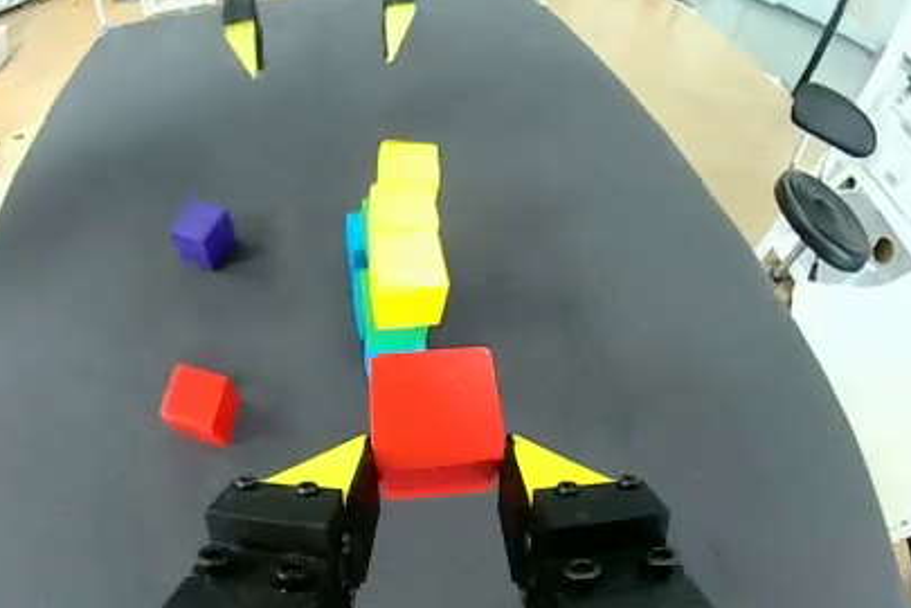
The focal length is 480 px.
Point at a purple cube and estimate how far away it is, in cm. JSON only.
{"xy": [203, 235], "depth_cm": 26.5}
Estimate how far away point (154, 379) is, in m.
0.233
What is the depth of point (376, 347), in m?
0.235
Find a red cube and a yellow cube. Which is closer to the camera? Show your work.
Red cube: at (437, 419), depth ~ 10.1 cm
Yellow cube: at (408, 280), depth ~ 19.3 cm
Depths: 10.1 < 19.3
Closer: red cube
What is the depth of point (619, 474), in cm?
24.1
